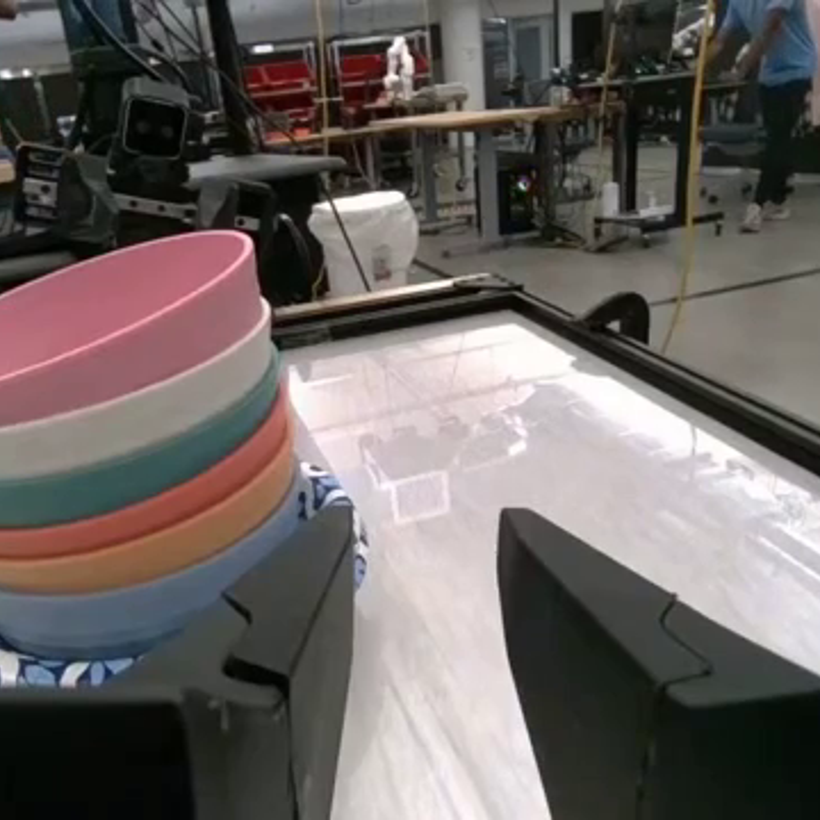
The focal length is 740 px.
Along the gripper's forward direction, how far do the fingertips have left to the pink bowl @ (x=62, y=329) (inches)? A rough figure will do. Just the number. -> 10
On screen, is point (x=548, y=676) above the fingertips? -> no
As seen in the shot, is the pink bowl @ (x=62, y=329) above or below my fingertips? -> above
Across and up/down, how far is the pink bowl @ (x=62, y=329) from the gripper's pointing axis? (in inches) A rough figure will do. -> left 6 / down 1
